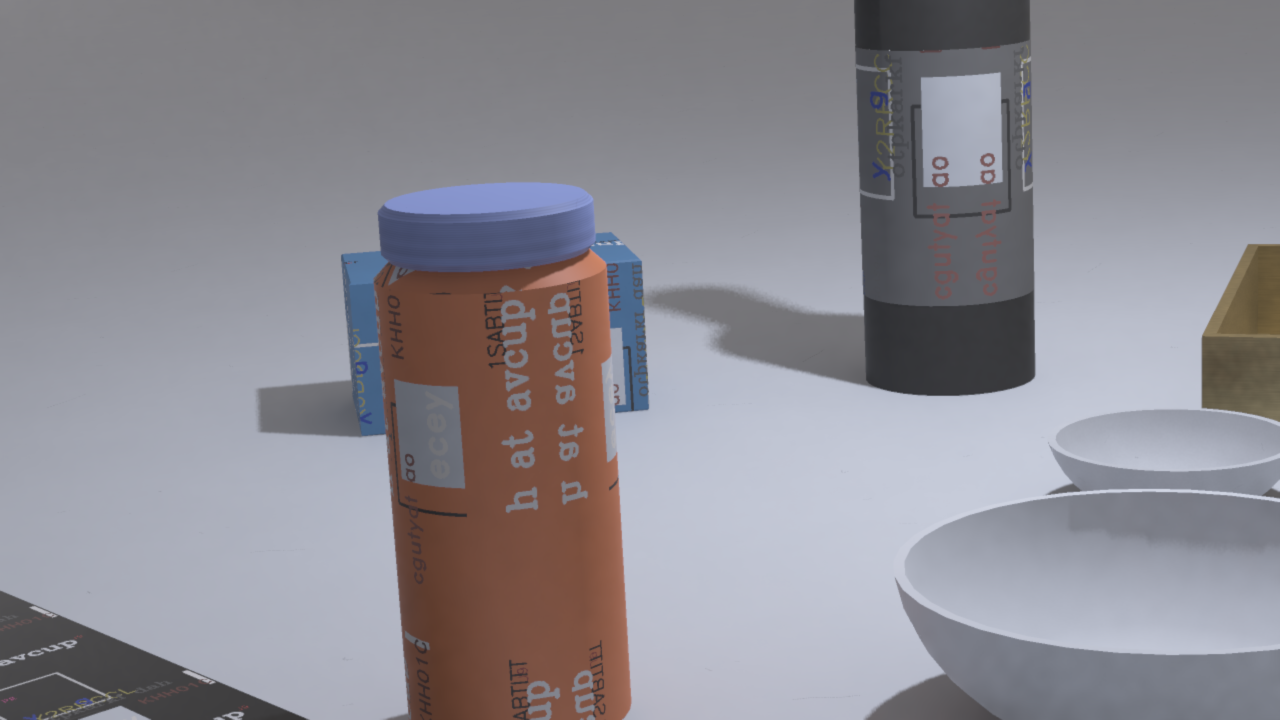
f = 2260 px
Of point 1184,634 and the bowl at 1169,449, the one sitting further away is the bowl at 1169,449.
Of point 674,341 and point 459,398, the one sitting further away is point 674,341.
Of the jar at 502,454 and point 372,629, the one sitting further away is point 372,629.
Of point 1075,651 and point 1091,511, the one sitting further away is point 1091,511.
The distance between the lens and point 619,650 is 618mm.
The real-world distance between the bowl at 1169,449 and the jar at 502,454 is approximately 343mm.
